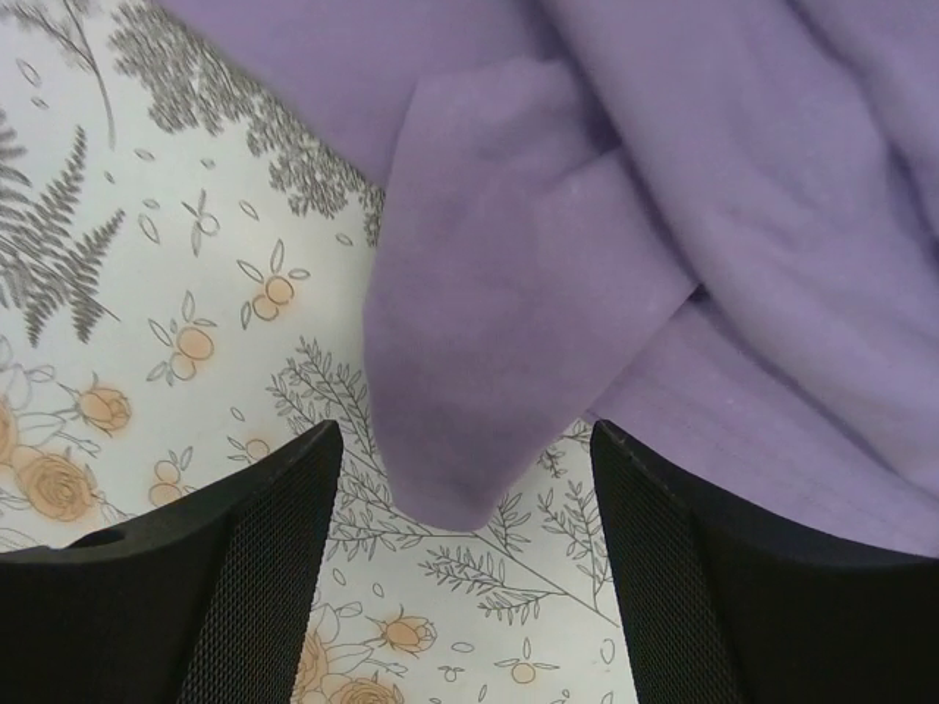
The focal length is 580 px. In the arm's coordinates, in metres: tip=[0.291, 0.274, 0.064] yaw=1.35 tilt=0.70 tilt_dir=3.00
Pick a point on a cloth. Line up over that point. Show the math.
Cloth: pixel (530, 307)
Where the gripper would land: (472, 402)
Gap right in the picture ~ 0.017 m
Gap up in the picture ~ 0.030 m
Picture right, in the arm's axes = (cos(yaw), sin(yaw)) = (cos(1.35), sin(1.35)) = (0.219, 0.976)
Picture up, in the arm's axes = (-sin(yaw), cos(yaw)) = (-0.976, 0.219)
Move = gap right * picture right + gap up * picture up = 0.017 * (0.219, 0.976) + 0.030 * (-0.976, 0.219) = (-0.026, 0.023) m
Target = tip + move = (0.291, 0.274) + (-0.026, 0.023) = (0.265, 0.297) m
Distance to move = sqrt((-0.026)**2 + 0.023**2) = 0.035 m
Already lined up (within 0.02 m)? 0.035 >= 0.02, so no
